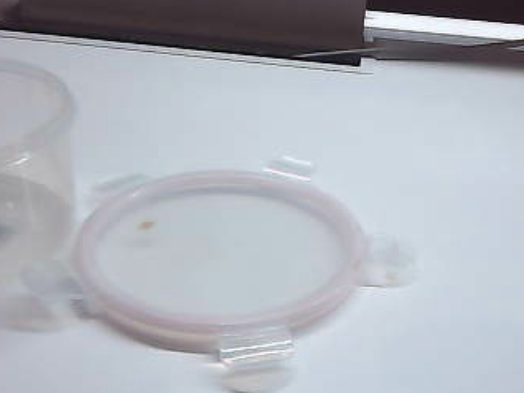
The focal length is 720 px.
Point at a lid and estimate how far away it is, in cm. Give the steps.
Location: (193, 257)
Opposite edges: (85, 289), (355, 221)
Span in pixels = √((355 − 85)² + (289 − 221)²) = 278 px
True span ≈ 15.6 cm
Distance from the camera = focal length × true span ÷ span in pixels = 720 × 15.6 ÷ 278 = 40.4 cm
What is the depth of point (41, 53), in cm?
65.8
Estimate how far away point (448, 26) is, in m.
0.79
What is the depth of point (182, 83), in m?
0.62
